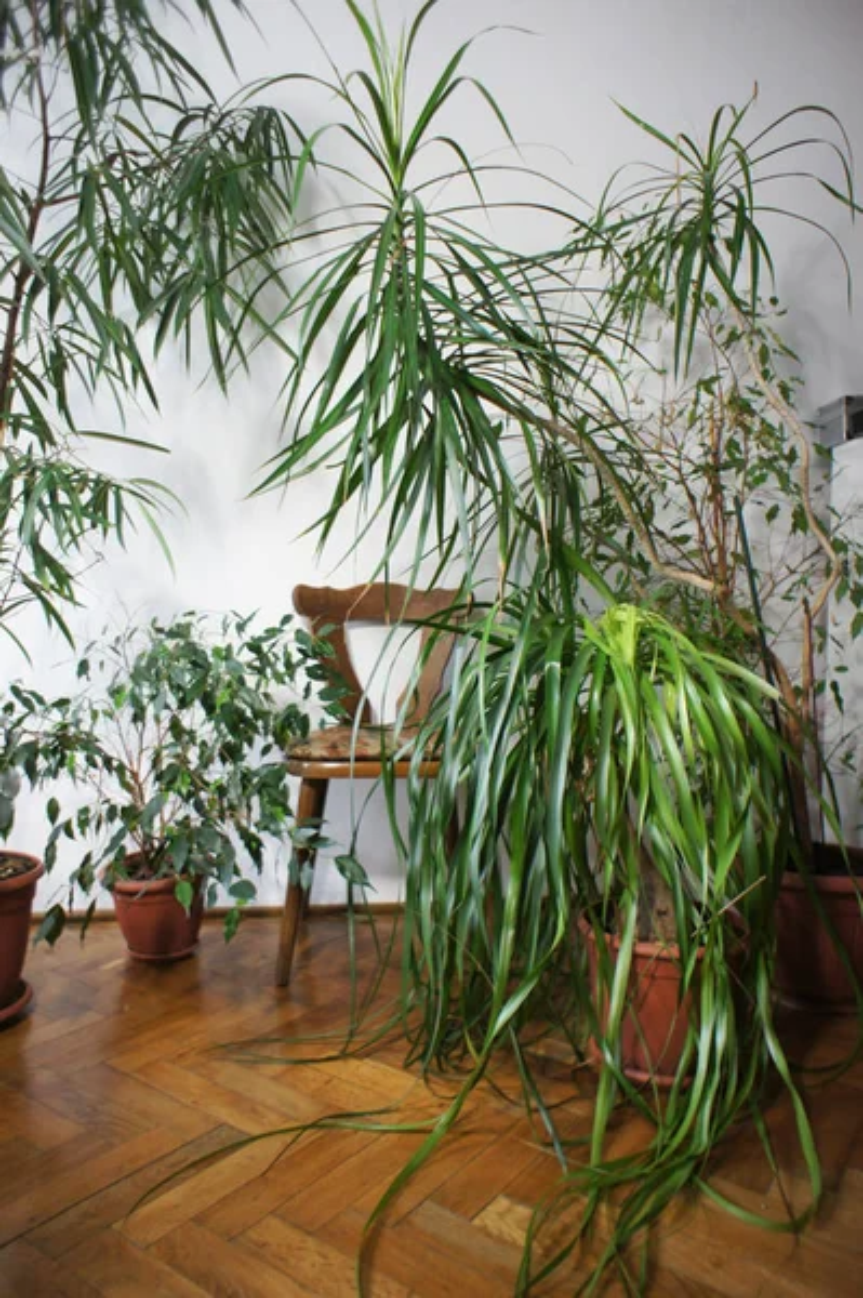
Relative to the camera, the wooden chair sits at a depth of 8 ft.
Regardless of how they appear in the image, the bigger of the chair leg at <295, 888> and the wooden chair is the wooden chair.
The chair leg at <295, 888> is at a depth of 8 ft.
